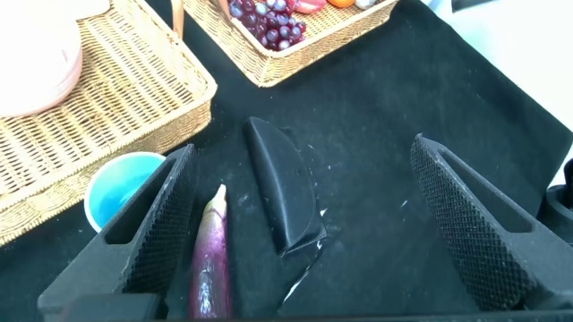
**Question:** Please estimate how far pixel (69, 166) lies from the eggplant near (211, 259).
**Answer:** Around 15.6 centimetres.

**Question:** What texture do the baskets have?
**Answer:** The baskets have a woven, wicker-like texture.

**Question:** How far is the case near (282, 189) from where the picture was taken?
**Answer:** Around 34.5 centimetres.

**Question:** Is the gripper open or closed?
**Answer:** The gripper is open.

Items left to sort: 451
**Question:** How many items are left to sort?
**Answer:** There are 451 items left to sort.

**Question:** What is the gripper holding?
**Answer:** Nothing.

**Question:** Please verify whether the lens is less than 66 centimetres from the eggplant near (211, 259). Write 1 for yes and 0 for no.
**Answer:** 1

